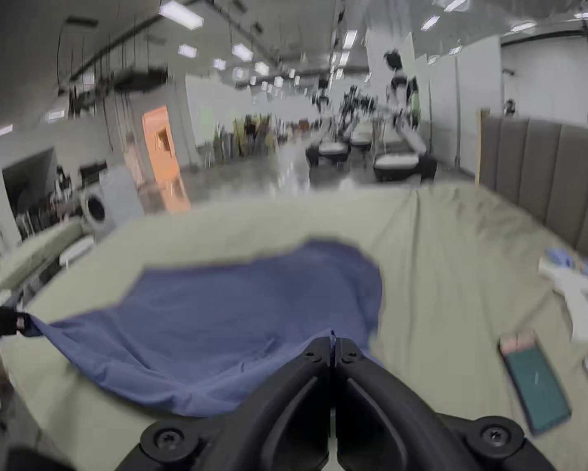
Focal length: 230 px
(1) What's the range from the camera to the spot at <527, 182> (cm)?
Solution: 50.2
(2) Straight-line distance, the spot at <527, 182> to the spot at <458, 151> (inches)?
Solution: 108.9
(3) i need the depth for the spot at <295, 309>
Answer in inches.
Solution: 14.9
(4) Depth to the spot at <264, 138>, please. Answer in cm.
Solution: 738.2
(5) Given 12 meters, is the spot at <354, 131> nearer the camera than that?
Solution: yes
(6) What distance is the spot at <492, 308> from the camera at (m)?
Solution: 0.279
